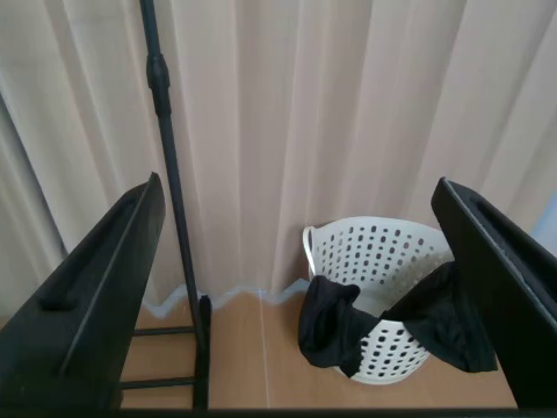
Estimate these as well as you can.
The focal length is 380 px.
**How far is the spot at (355, 195) located from the spot at (413, 50) in centimetres?**
39.9 cm.

**Of the spot at (82, 53) and the spot at (279, 88), which sits deeper in the scene?**
The spot at (279, 88).

**Depth-wise, how much farther is the spot at (355, 195) than the spot at (417, 123) in centimetres?**
13.9 cm.

